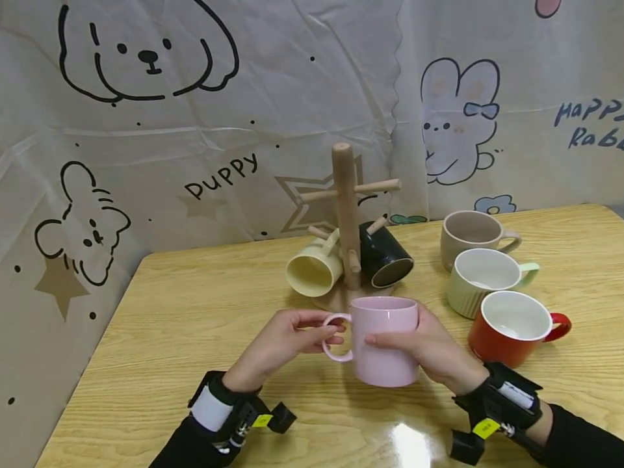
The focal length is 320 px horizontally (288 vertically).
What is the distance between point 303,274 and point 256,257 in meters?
0.219

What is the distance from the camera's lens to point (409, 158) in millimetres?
579

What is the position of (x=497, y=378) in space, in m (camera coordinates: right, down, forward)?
(0.181, 0.157, 0.312)

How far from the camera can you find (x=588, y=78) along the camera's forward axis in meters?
0.494

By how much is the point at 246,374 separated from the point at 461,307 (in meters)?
0.343

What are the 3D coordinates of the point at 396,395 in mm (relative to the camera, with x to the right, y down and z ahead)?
(114, 239, 430)

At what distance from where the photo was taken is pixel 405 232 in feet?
2.243

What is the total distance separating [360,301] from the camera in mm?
391

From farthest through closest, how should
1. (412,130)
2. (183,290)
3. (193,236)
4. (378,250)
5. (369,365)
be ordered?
(193,236) > (183,290) > (412,130) > (378,250) > (369,365)

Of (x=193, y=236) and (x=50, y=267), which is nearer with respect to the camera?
(x=50, y=267)

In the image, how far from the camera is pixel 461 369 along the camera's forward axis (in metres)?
0.324

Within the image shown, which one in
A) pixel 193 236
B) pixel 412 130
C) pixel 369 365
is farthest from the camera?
pixel 193 236

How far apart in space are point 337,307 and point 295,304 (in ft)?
0.243

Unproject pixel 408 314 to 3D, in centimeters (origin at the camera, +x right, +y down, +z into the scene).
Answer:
(11.3, 10.5, 37.8)

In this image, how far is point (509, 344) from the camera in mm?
429

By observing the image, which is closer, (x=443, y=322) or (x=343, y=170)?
(x=343, y=170)

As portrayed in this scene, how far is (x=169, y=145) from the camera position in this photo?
535 millimetres

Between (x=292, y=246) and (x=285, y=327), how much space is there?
0.334m

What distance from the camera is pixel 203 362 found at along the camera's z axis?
50.5cm

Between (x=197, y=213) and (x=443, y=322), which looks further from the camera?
(x=197, y=213)

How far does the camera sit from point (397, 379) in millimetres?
363

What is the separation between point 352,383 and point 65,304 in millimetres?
453

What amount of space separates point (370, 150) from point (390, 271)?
23.5cm
